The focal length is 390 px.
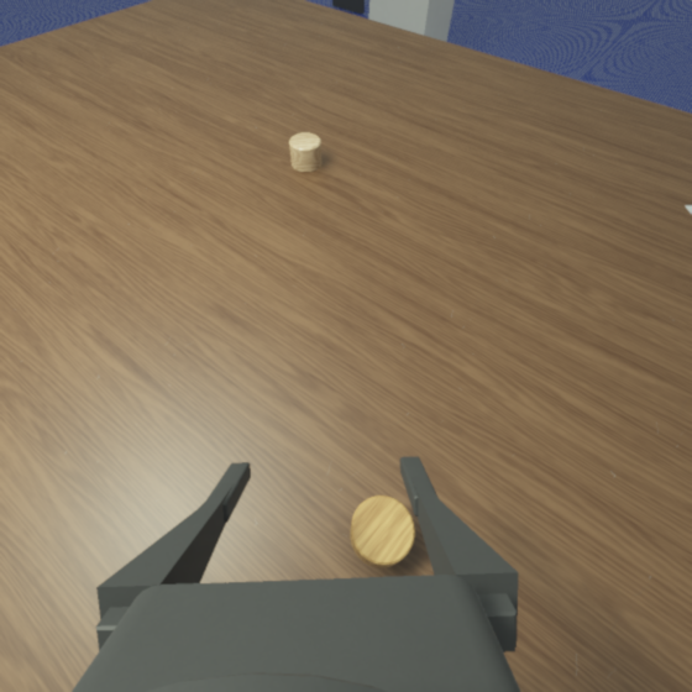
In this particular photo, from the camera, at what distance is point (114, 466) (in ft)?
0.82

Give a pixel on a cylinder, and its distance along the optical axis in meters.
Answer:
[382,531], 0.212 meters

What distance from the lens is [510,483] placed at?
249 millimetres

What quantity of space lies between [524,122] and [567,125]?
0.06 m

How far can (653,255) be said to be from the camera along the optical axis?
0.37 m

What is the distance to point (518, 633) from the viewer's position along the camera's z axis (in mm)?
206

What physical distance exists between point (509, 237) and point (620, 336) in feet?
0.43

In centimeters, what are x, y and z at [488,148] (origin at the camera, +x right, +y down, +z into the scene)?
(17.1, -23.6, 46.8)

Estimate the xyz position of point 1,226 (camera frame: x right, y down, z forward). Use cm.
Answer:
(-33.2, -11.5, 37.8)

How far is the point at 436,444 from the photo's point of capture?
26.3 cm

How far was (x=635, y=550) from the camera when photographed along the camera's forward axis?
22.9cm

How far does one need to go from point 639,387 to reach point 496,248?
165mm

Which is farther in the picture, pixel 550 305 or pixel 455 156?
pixel 455 156

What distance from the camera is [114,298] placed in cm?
33.0

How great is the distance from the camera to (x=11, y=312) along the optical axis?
320 millimetres

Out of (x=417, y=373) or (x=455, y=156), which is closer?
(x=417, y=373)

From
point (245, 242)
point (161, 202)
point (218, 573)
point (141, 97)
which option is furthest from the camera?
point (141, 97)

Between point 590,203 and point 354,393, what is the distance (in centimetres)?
33.8
